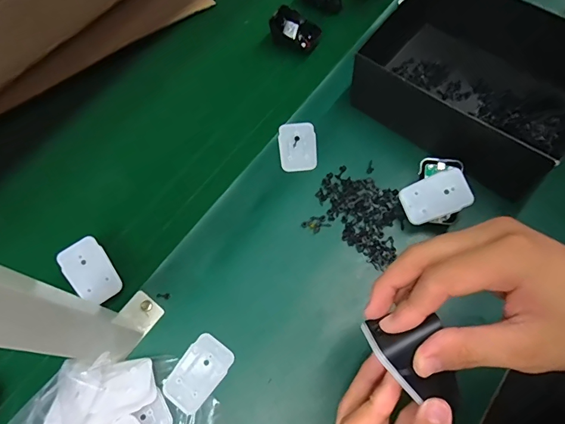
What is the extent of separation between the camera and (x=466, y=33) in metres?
0.527

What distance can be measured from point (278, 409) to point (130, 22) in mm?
584

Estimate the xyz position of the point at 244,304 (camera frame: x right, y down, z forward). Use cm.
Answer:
(-4.1, 9.7, 42.5)

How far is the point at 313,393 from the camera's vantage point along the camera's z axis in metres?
0.391

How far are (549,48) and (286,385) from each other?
1.591 ft

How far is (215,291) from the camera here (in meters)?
0.430

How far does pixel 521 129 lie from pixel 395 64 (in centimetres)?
17.8

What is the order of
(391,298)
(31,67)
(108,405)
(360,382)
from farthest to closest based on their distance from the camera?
(31,67)
(108,405)
(360,382)
(391,298)

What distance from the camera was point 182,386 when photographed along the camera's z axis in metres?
0.391

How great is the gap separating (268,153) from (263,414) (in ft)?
0.936

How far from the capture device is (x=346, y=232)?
44.6 cm

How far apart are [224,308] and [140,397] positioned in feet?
0.366

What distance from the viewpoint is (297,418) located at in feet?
1.246

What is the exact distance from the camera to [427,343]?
0.742ft

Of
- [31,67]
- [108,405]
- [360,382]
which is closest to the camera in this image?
[360,382]

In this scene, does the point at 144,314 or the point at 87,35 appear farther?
the point at 87,35

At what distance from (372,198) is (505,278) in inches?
9.94

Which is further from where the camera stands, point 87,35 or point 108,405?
point 87,35

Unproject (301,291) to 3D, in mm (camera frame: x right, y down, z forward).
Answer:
(20, 85, 432)

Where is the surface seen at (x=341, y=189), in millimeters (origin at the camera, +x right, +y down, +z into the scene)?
(68, -26, 465)

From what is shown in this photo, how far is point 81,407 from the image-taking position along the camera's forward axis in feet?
1.192

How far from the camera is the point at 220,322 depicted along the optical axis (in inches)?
16.41

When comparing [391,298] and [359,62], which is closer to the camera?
[391,298]
